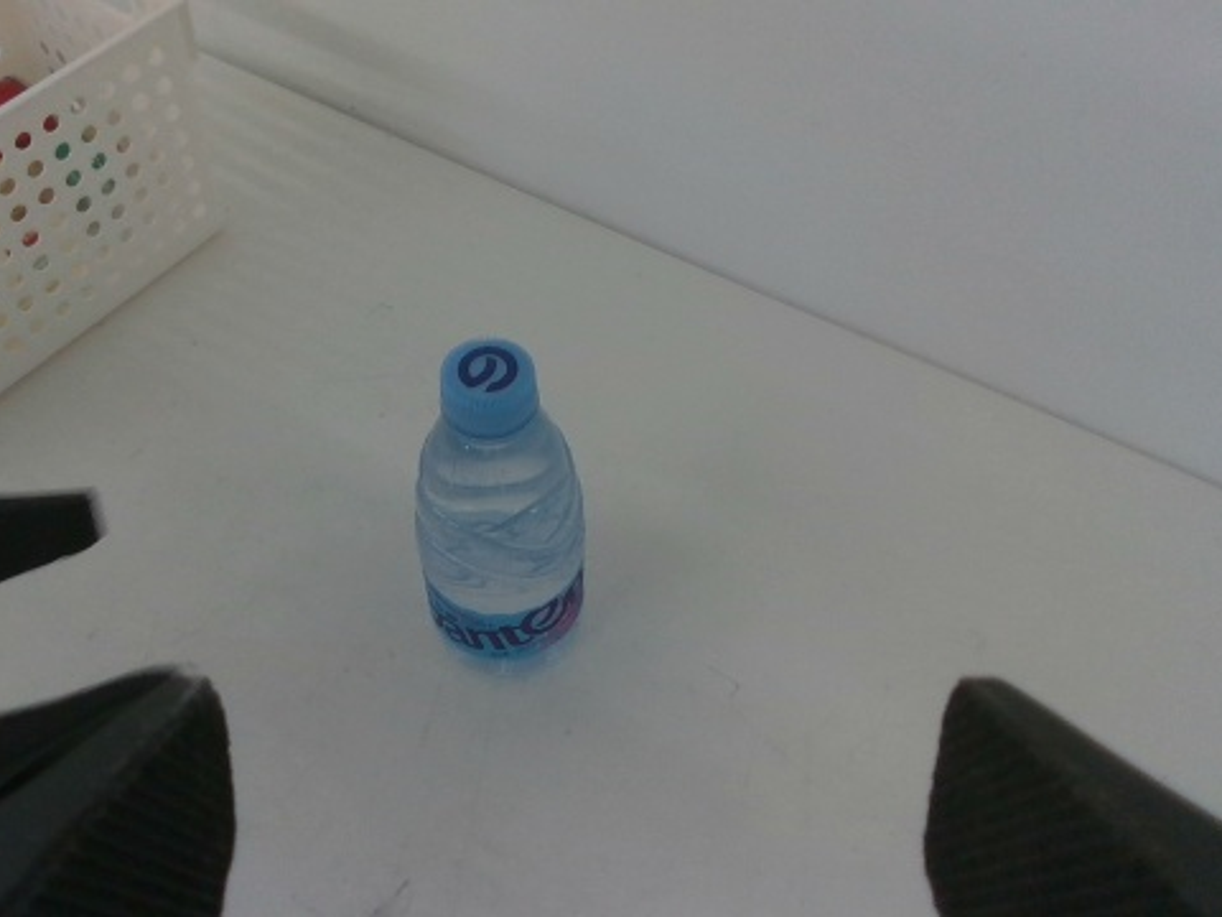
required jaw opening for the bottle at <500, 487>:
61 mm
